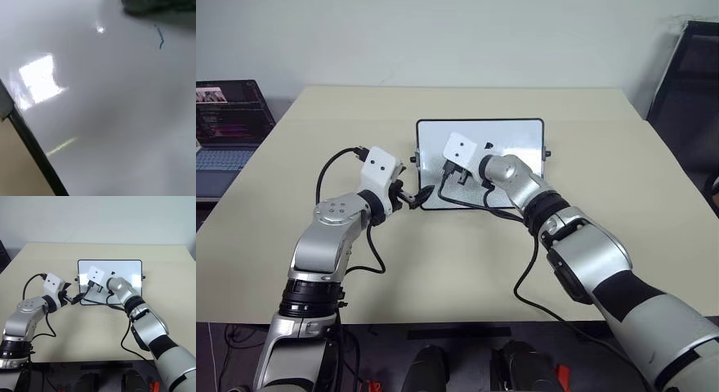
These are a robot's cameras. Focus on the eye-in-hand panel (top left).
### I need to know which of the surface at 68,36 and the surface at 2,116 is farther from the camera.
surface at 68,36

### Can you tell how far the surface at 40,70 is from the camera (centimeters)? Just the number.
15.0

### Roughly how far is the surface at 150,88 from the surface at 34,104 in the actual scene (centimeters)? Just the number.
5.7

